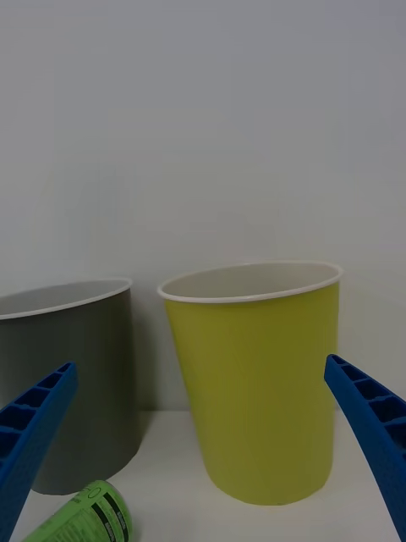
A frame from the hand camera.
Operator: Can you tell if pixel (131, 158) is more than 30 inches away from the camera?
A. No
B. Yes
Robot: A. No
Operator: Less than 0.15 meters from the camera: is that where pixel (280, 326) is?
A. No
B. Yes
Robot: A. No
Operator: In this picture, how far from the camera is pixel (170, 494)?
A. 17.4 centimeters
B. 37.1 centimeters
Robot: B. 37.1 centimeters
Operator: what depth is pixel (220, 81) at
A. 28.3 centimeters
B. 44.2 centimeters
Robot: B. 44.2 centimeters
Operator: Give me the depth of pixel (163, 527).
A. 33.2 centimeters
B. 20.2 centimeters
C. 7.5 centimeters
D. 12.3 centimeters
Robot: A. 33.2 centimeters
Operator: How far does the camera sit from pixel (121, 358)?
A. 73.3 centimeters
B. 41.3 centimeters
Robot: B. 41.3 centimeters
